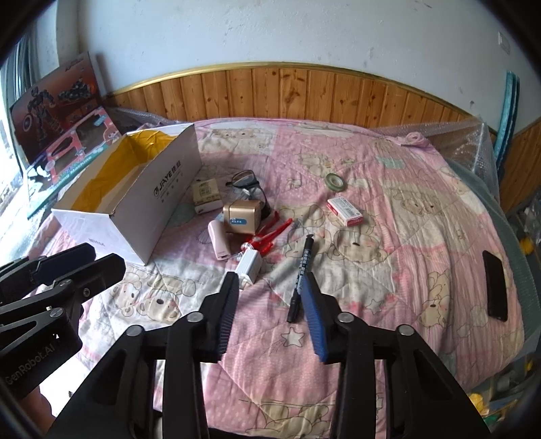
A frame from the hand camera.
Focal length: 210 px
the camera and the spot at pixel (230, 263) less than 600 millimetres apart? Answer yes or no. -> yes
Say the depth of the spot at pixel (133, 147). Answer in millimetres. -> 474 millimetres
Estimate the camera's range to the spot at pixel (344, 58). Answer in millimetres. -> 483 millimetres
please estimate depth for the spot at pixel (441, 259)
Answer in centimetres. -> 29.2 centimetres
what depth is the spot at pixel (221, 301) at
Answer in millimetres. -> 91 millimetres
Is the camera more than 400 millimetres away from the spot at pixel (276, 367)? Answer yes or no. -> no
